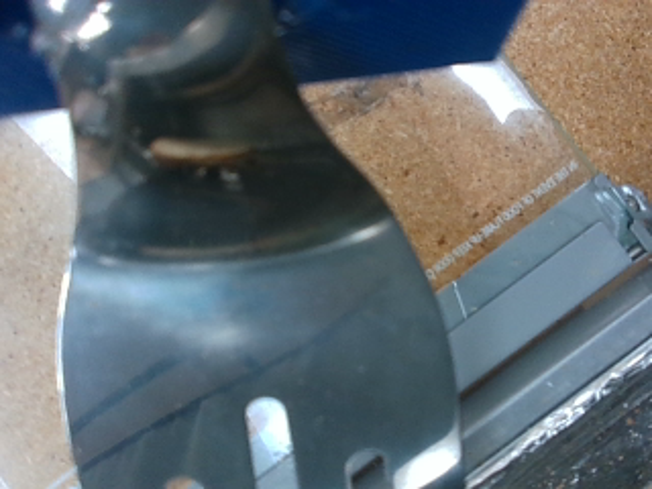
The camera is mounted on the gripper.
How far into the scene is the surface at column 441, row 229, counting from the camera? No need to be exact. Tell me briefly. -> 22 centimeters.
How far into the scene is the surface at column 553, row 345, counting from the camera? No need to be exact. Tell me briefly. -> 15 centimeters.
How far into the scene is the surface at column 516, row 327, counting from the camera? No need to be exact. Tell me briefly. -> 16 centimeters.
How far into the scene is the surface at column 569, row 414, counting from the camera? No need to be exact. Tell me briefly. -> 15 centimeters.
How far into the scene is the surface at column 547, row 400, counting from the camera? No need to be exact. Tell me briefly. -> 15 centimeters.
How far into the scene is the surface at column 365, row 141, counting from the camera? No need to be exact. Tell me briefly. -> 22 centimeters.
Camera distance of the surface at column 569, row 453? No need to be exact. Tell me briefly. -> About 15 centimeters.
